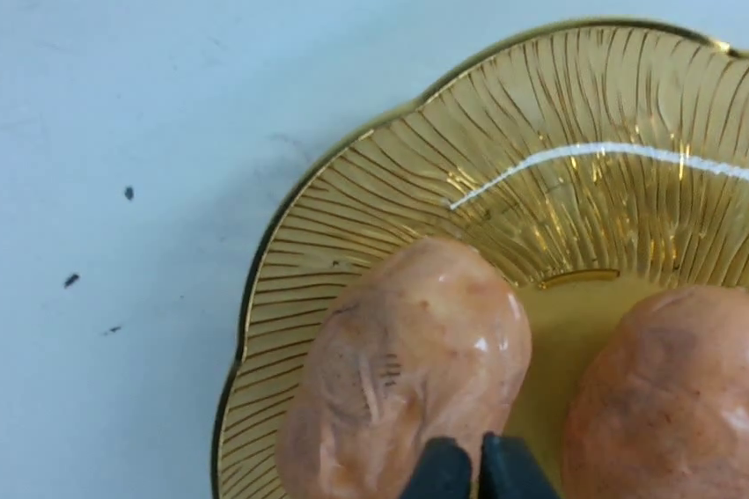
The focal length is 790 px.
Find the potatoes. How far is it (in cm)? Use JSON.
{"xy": [410, 377], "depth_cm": 19.9}
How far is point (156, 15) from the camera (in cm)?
24.9
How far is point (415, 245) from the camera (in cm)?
22.3
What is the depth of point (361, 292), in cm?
21.3
